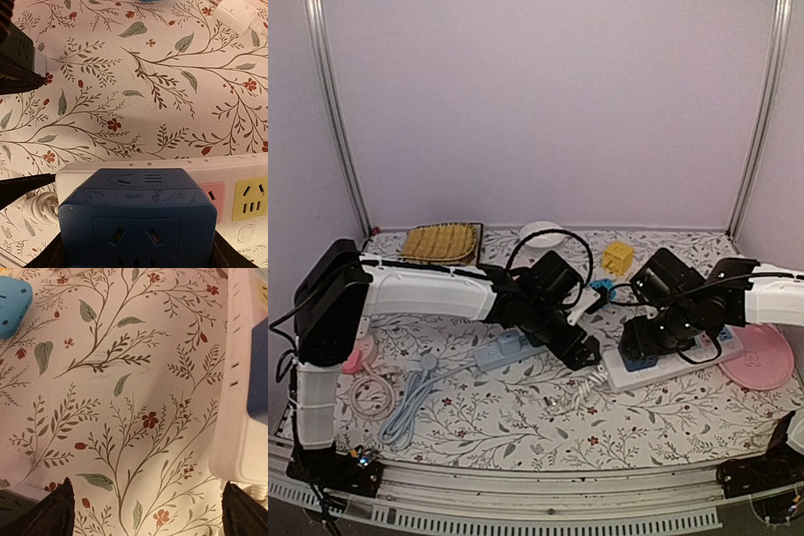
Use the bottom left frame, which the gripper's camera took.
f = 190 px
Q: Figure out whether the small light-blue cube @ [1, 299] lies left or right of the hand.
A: Left for the small light-blue cube @ [1, 299].
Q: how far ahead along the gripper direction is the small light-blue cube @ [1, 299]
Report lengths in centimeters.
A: Approximately 10.0 cm.
